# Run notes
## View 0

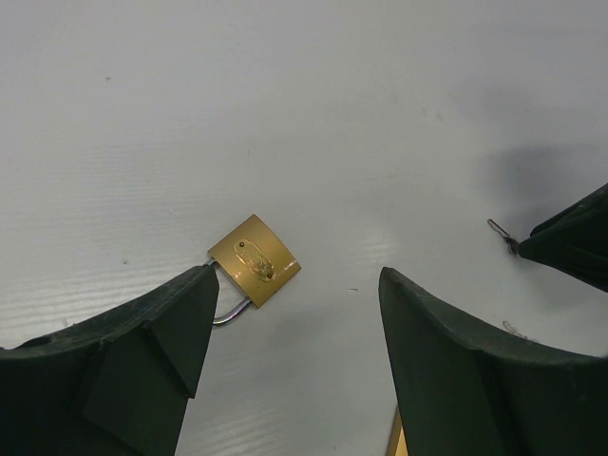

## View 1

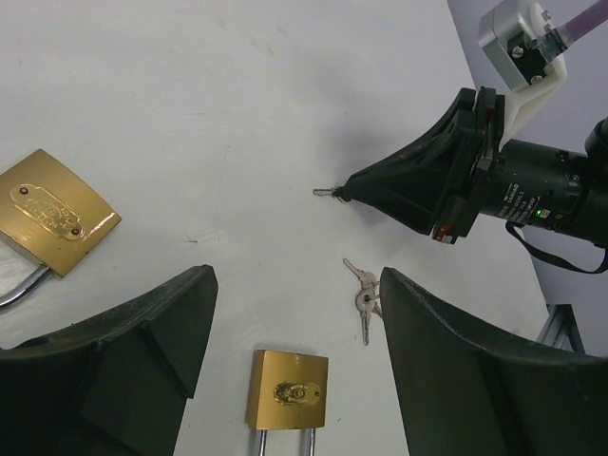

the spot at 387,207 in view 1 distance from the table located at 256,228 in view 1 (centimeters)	11.4
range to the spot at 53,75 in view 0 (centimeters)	23.6
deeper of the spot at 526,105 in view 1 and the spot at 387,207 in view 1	spot at 387,207 in view 1
